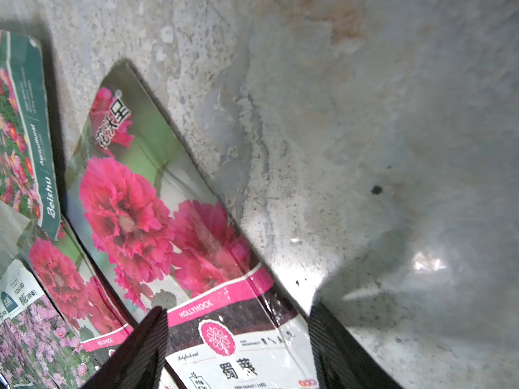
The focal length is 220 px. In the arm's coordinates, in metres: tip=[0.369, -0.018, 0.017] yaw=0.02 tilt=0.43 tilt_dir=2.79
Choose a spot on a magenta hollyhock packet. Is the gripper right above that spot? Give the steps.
Magenta hollyhock packet: at (161, 239)
Going straight down, the gripper lands at: (244, 297)
Offset right in the picture ≈ -0.048 m
Offset up in the picture ≈ 0.019 m
Picture right, in the arm's axes = (cos(yaw), sin(yaw)) = (cos(0.02), sin(0.02)) = (1.000, 0.020)
Picture up, in the arm's axes = (-sin(yaw), cos(yaw)) = (-0.020, 1.000)
Move = offset right * picture right + offset up * picture up = -0.048 * (1.000, 0.020) + 0.019 * (-0.020, 1.000) = (-0.048, 0.018) m
Target = tip + move = (0.369, -0.018) + (-0.048, 0.018) = (0.321, 0.000) m
Length of the move = sqrt((-0.048)^2 + 0.018^2) = 0.051 m
Lined up (within 0.02 m)? 0.051 >= 0.02, so no
